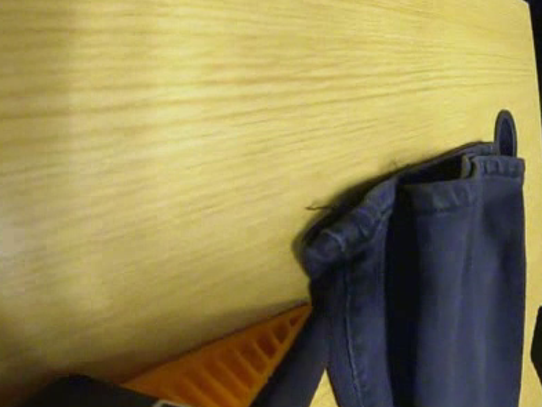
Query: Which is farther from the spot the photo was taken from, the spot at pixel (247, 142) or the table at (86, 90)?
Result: spot at pixel (247, 142)
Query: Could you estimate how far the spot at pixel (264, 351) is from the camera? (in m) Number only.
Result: 0.117
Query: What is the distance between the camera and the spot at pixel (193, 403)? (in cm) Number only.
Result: 9.3
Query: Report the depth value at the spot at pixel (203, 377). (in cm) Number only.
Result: 10.3
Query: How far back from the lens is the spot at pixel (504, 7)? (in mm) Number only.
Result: 287
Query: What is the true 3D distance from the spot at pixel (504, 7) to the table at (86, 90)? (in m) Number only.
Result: 0.337
